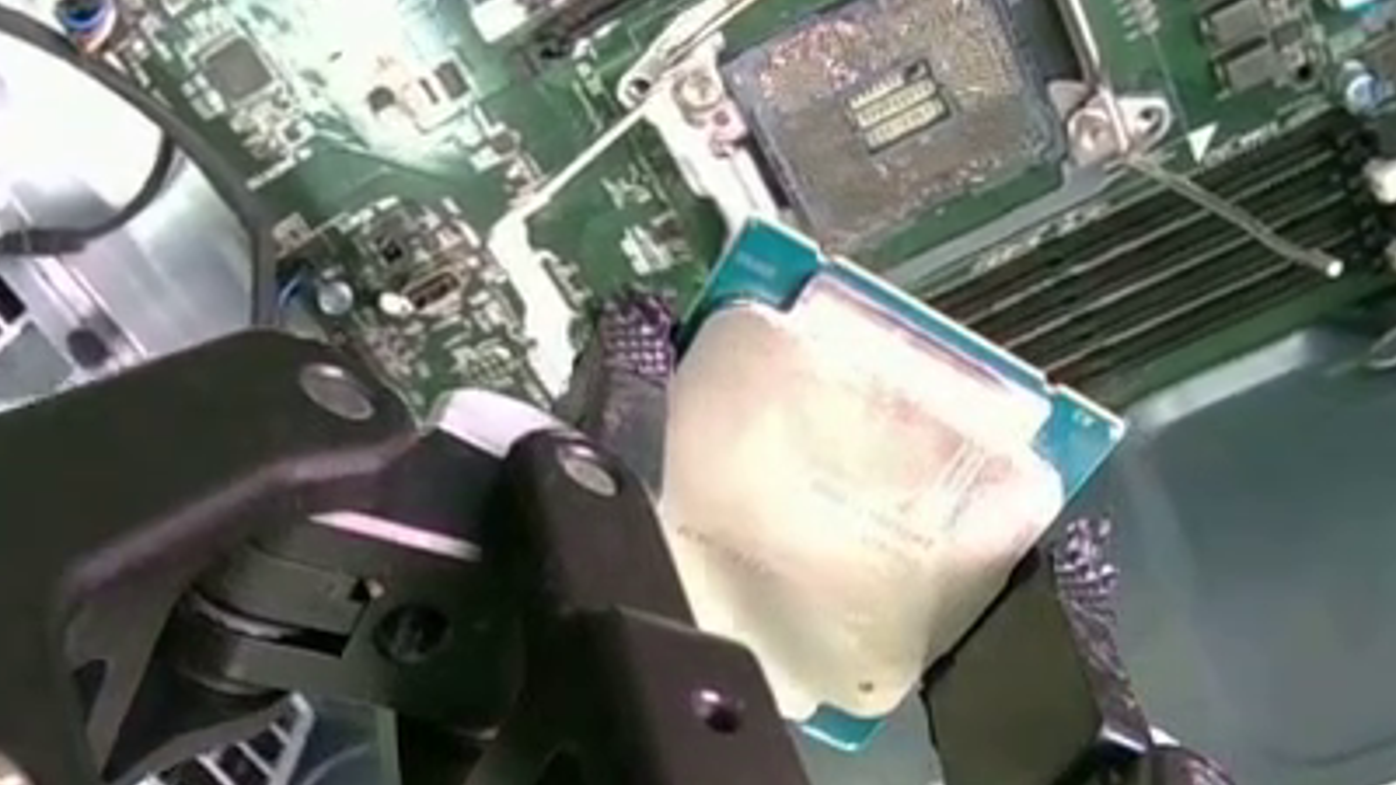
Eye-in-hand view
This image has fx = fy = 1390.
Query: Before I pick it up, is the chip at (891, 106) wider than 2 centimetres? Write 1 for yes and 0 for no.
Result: 1
